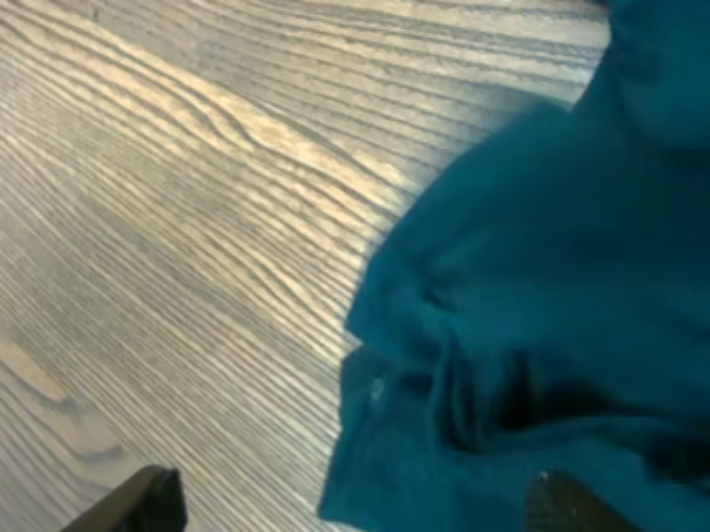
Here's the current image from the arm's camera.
Relative to where the hand is now, is the cloth at pixel (688, 302) left or right?
Pretty sure it's right.

How much approach distance remains between the fingertips and the cloth at pixel (688, 302)?
3.1 inches.

